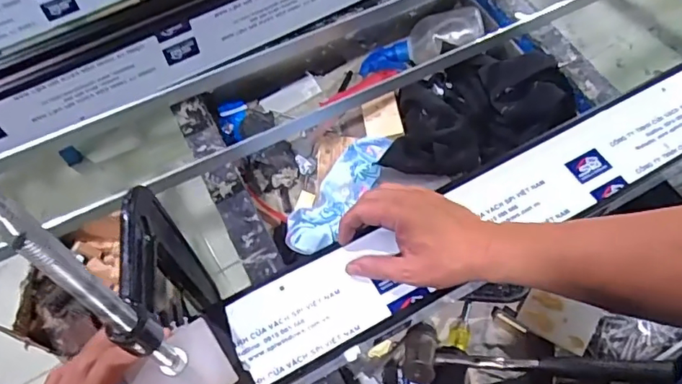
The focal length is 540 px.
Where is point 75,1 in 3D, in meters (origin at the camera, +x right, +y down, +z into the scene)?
(-0.375, -0.268, 0.763)

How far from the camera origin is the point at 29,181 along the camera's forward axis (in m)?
1.603

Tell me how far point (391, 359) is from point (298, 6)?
0.474 m

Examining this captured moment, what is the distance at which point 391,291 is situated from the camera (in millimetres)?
523

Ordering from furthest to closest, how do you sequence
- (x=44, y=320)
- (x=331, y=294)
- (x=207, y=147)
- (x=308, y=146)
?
(x=44, y=320) → (x=308, y=146) → (x=207, y=147) → (x=331, y=294)

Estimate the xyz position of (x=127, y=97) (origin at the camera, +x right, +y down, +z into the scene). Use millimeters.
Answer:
(-276, -123, 699)

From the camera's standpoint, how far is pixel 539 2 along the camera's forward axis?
2047mm

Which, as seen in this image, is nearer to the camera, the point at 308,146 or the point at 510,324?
the point at 510,324

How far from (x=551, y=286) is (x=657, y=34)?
5.838 feet

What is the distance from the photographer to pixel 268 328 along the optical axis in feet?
1.669

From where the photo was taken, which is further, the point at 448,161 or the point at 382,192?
the point at 448,161

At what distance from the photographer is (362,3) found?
790 millimetres

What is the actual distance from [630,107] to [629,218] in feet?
0.765

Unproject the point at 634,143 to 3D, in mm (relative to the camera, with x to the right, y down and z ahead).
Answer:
(328, -54, 604)

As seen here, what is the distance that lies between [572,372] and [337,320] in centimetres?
24.1

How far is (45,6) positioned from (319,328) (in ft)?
1.951

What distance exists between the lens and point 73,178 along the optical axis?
1.672 m

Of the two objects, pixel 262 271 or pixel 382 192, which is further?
pixel 262 271

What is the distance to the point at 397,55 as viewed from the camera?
0.822 m

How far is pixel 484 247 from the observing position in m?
0.473

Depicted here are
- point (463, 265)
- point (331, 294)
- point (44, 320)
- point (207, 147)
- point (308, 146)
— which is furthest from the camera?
point (44, 320)

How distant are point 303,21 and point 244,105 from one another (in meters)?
0.154

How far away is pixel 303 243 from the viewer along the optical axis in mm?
653
